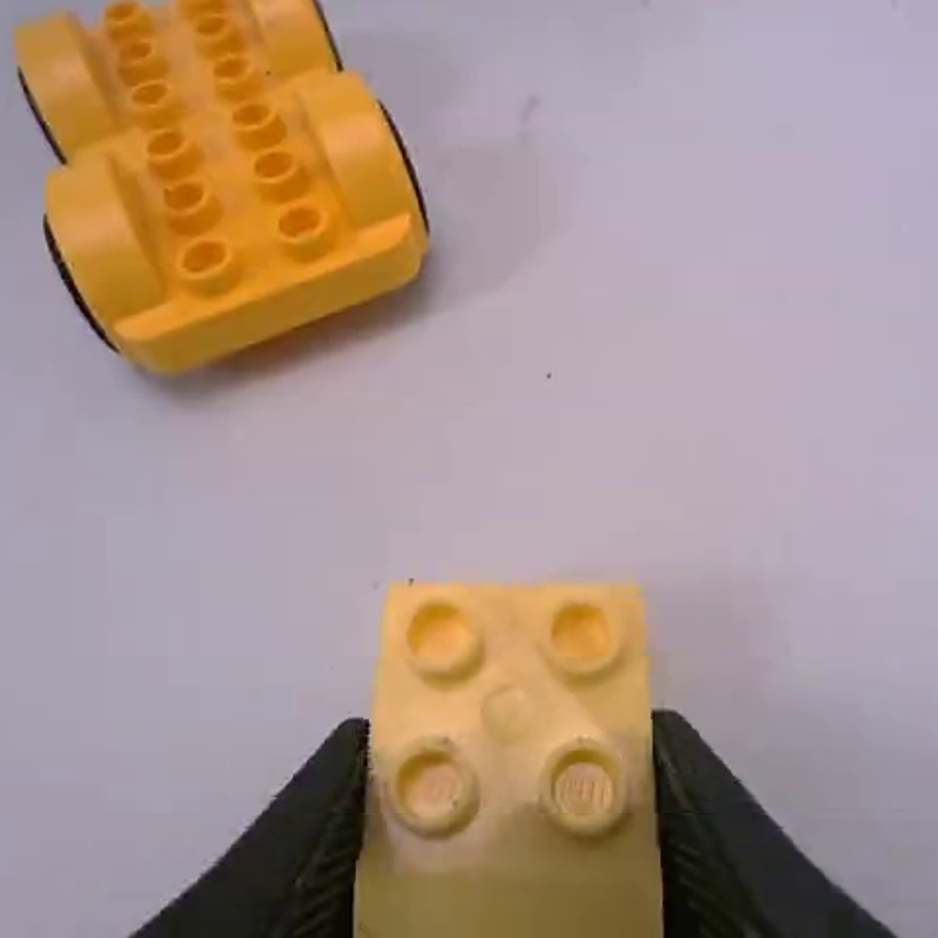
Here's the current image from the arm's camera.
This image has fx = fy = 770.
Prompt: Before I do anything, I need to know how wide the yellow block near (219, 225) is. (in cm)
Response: 5.5 centimetres.

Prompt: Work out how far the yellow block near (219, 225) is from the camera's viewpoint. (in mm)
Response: 127 millimetres.

